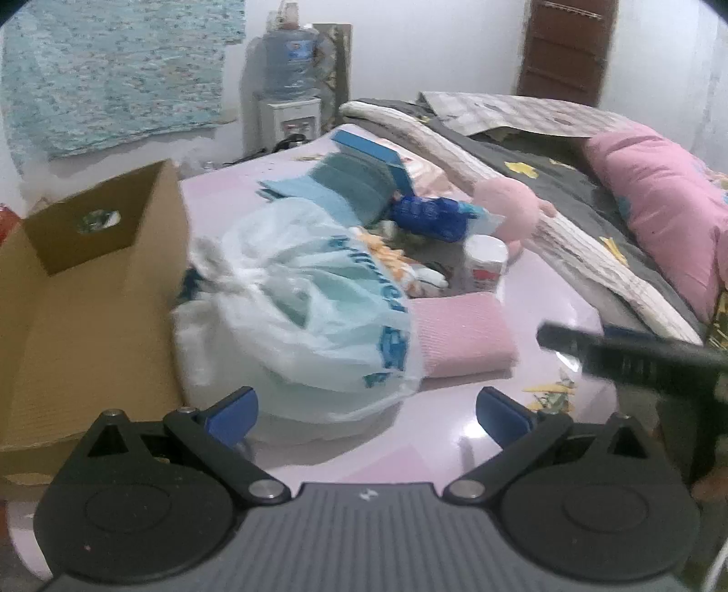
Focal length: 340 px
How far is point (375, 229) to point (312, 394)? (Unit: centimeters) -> approx 24.7 centimeters
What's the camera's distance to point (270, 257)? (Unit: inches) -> 9.2 inches from the camera.
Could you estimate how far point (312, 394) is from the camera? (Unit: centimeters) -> Maybe 21.5 centimeters.
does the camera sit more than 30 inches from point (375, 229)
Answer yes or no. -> No
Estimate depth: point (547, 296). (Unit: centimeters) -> That's 36.3 centimeters.
